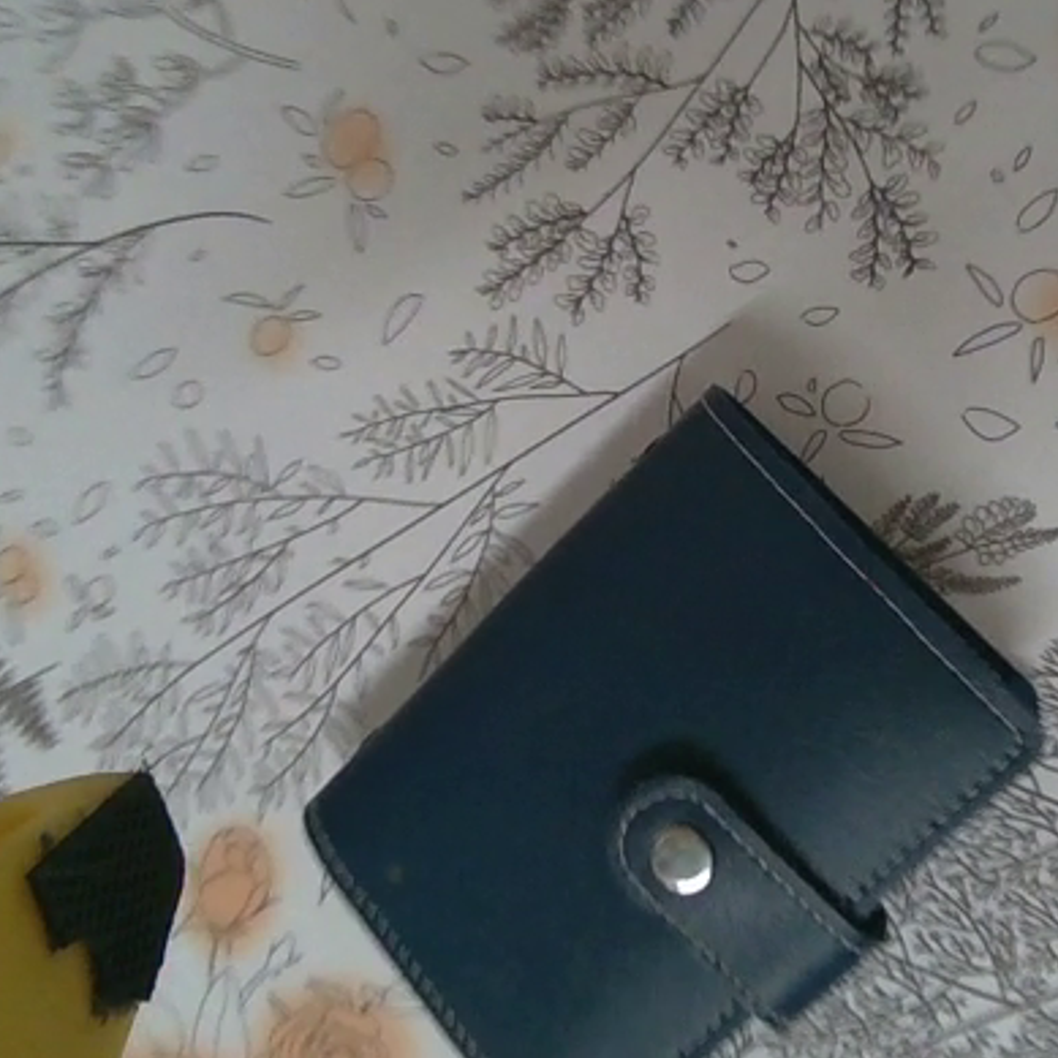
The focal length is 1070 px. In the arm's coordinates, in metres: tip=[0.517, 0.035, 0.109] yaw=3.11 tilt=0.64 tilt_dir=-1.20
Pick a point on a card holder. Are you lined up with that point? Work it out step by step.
Card holder: at (678, 749)
Spot straight below the gripper: (824, 709)
Error right in the picture ≈ -0.023 m
Error up in the picture ≈ -0.007 m
Picture right, in the arm's axes = (cos(yaw), sin(yaw)) = (cos(3.11), sin(3.11)) = (-1.000, 0.032)
Picture up, in the arm's axes = (-sin(yaw), cos(yaw)) = (-0.032, -1.000)
Move = error right × picture right + error up × picture up = -0.023 × (-1.000, 0.032) + (-0.007) × (-0.032, -1.000) = (0.023, 0.006) m
Target = tip + move = (0.517, 0.035) + (0.023, 0.006) = (0.540, 0.041) m
Length of the move = √(0.023² + 0.006²) = 0.024 m
Lined up (within 0.02 m)? 0.024 ≥ 0.02, so no
